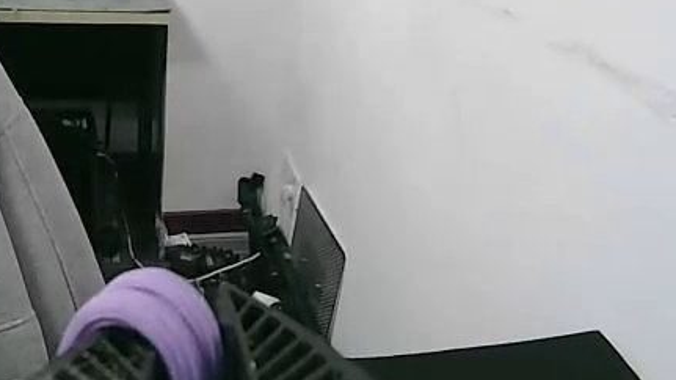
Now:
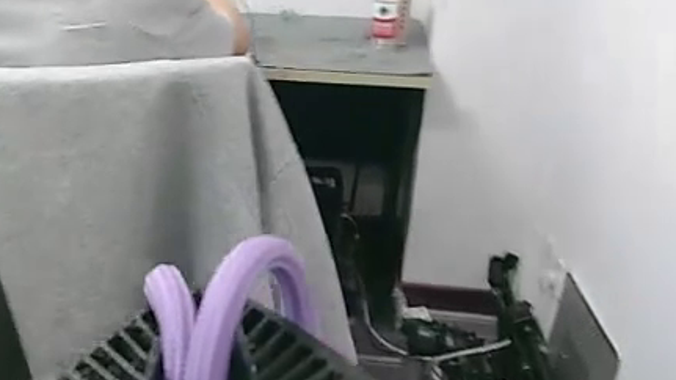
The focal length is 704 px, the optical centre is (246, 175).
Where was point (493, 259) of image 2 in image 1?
[241, 180]
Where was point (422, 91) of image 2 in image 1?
[165, 27]
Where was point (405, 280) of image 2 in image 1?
[165, 210]
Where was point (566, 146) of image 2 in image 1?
[293, 72]
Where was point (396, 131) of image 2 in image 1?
[142, 67]
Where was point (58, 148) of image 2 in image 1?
out of view
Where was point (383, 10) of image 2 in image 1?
out of view
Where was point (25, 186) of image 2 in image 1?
out of view
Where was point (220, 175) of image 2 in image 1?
out of view
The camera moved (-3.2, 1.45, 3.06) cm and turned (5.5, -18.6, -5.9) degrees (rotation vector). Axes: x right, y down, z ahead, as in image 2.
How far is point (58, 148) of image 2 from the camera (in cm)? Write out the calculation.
Same point in image 1: out of view, so can't triangulate
Depth by eye ≈ 67.6 cm
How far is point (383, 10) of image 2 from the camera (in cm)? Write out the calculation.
Same point in image 1: out of view, so can't triangulate
Depth by eye ≈ 186.6 cm
